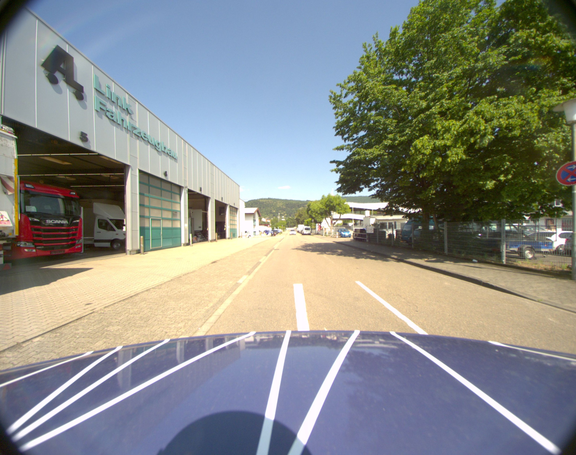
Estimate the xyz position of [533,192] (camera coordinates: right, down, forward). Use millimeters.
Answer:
(7472, -1129, 6192)

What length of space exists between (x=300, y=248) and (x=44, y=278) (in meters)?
12.6

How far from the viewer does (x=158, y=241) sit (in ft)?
43.5

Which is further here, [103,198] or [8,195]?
[103,198]

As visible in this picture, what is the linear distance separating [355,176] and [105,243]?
15.7 m

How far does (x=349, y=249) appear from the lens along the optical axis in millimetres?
14064

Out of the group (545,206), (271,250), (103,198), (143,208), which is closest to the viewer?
(545,206)

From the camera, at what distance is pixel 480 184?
7.09 metres

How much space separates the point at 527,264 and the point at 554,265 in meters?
0.77

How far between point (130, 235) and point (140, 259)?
1502 mm

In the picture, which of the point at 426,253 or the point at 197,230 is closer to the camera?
the point at 426,253

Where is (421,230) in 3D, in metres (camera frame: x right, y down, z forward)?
(7.43, 0.03, 11.31)

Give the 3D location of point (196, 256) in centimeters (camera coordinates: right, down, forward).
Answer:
(-539, 153, 1180)

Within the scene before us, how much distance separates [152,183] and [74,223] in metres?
4.40

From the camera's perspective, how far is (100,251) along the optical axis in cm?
1407

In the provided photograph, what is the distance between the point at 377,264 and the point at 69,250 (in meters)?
13.6

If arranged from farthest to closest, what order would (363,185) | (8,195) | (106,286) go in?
1. (363,185)
2. (106,286)
3. (8,195)

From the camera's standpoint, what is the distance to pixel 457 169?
9.45 meters

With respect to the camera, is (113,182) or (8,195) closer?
(8,195)

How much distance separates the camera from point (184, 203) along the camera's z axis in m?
16.1

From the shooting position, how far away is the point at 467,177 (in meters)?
7.47

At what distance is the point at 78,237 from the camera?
9662 millimetres

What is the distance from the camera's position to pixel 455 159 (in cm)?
795
